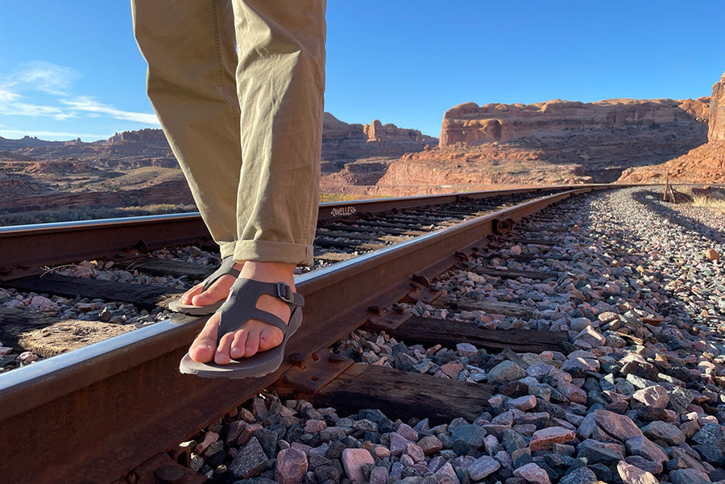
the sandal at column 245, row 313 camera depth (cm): 108.8
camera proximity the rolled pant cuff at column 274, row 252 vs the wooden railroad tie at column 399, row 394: rolled pant cuff
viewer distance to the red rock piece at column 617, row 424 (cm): 114.6
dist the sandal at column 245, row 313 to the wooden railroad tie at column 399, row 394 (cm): 40.5
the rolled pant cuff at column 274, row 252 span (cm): 16.0
